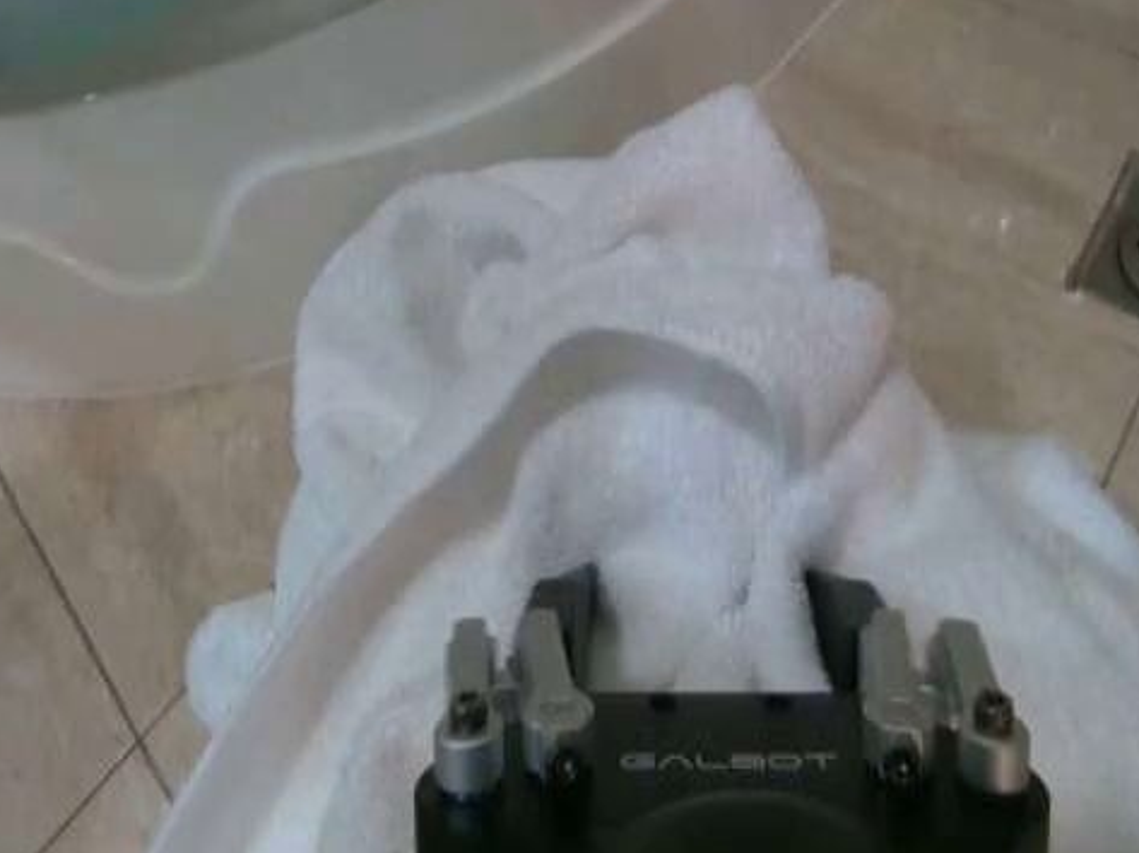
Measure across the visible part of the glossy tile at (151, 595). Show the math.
True span: about 16.0 cm
Edge pixels: (131, 401), (163, 703)
Span in pixels = sqrt((163 - 131)^2 + (703 - 401)^2) = 304 px
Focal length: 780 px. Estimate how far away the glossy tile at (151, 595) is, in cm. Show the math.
Distance = focal length * true span / span in pixels = 780 * 16.0 / 304 = 41.1 cm
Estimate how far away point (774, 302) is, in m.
0.215
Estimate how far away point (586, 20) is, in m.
0.445
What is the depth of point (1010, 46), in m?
0.531
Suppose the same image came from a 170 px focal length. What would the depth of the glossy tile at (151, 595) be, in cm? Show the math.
Distance = focal length * true span / span in pixels = 170 * 16.0 / 304 = 8.9 cm
